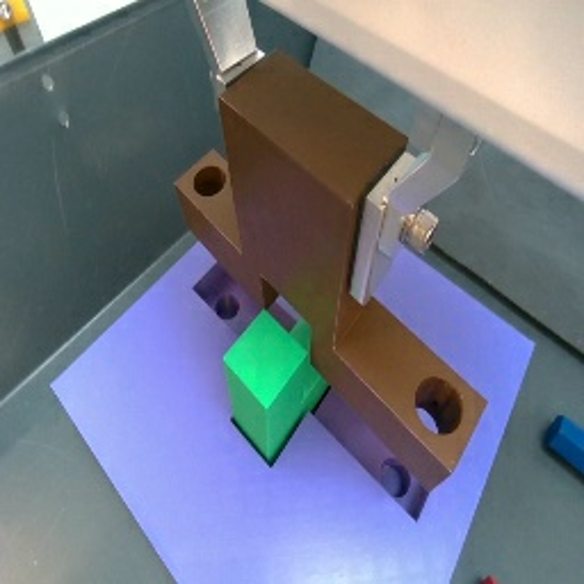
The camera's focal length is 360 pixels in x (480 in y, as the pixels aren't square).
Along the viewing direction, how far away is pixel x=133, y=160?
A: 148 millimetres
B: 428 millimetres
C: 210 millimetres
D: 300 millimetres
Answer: D
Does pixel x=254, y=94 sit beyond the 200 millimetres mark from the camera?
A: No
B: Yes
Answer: A
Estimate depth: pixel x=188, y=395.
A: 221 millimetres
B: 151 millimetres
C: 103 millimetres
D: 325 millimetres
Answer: A
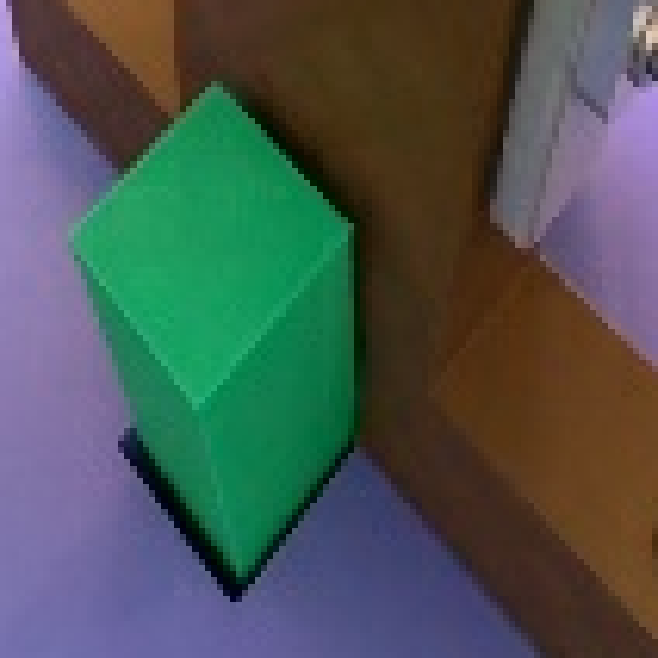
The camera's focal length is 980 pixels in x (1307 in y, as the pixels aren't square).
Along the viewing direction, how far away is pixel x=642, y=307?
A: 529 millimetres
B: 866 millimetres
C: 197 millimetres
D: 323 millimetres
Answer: C
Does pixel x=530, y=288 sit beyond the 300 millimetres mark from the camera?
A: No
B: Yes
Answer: A
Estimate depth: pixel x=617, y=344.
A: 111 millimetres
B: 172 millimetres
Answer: B
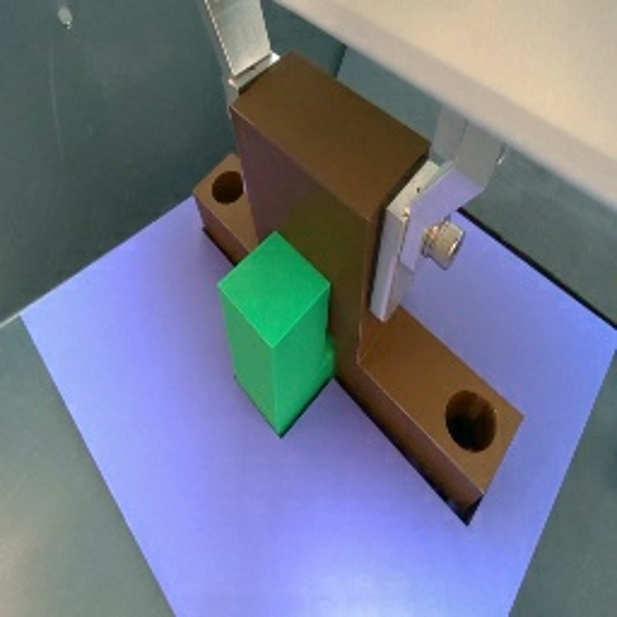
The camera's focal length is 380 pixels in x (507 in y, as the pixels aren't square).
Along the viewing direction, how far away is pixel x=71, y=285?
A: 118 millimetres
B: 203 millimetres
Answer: B
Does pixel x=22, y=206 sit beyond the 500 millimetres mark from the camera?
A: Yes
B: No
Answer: B
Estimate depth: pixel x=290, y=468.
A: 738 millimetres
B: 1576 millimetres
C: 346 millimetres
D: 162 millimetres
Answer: D
